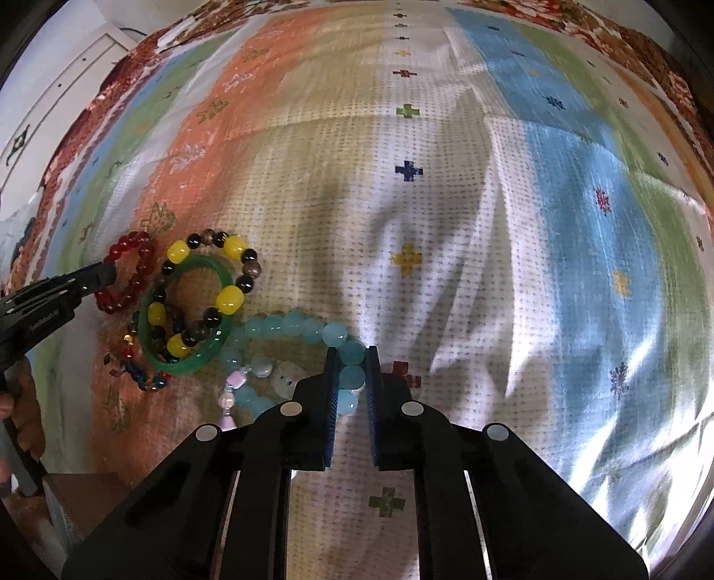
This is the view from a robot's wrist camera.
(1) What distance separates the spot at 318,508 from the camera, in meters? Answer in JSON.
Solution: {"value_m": 0.098}
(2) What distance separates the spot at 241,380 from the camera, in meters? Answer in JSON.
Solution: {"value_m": 0.123}
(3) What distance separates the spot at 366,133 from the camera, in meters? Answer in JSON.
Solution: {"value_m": 0.158}
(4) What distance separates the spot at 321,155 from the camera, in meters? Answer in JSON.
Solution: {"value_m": 0.158}
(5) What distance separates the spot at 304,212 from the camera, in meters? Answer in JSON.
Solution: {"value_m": 0.147}
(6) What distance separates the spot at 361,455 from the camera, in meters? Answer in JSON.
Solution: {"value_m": 0.105}
